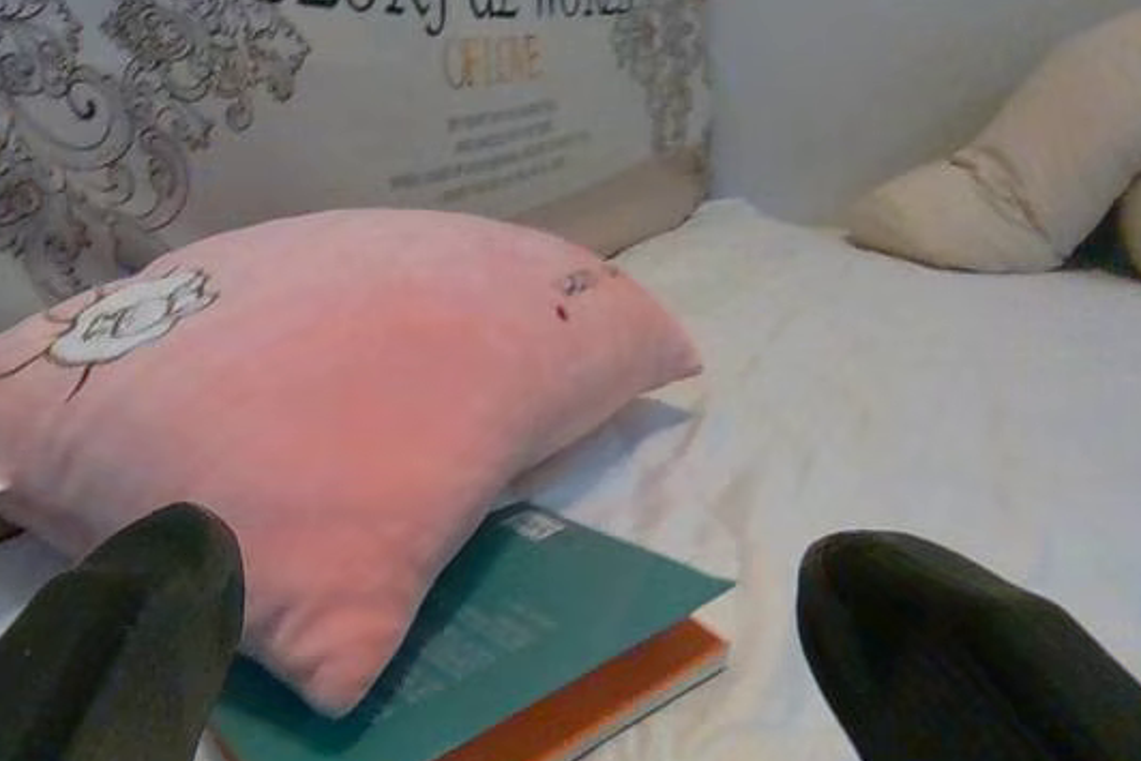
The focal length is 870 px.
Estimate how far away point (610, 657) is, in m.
0.32
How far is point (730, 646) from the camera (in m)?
0.38
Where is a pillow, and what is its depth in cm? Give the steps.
Pixel: (1021, 196)
Endpoints: (996, 119), (1085, 235)
Size in pixels = √((1085 − 996)² + (235 − 119)²) = 146 px
Physical size ≈ 16.7 cm
Depth = focal length × physical size ÷ size in pixels = 870 × 16.7 ÷ 146 = 99.5 cm
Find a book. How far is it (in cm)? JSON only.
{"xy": [554, 633], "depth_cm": 34.4}
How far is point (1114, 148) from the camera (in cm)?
93.3
